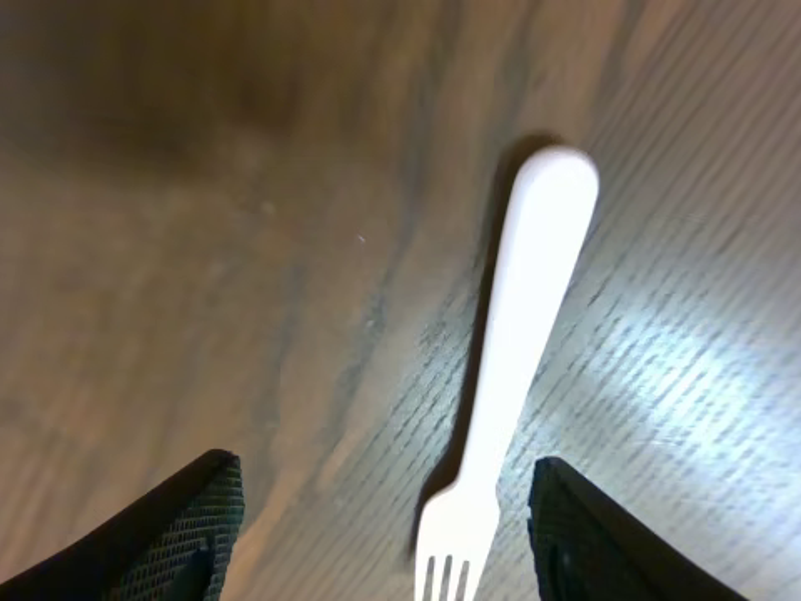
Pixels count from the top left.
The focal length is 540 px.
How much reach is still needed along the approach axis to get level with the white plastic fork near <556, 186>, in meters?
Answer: 0.070 m.
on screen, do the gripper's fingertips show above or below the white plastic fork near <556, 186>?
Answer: Below.
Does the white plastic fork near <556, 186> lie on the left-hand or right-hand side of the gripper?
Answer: Right.
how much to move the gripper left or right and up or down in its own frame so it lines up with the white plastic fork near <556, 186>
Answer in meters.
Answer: Right by 0.045 m; up by 0.039 m.
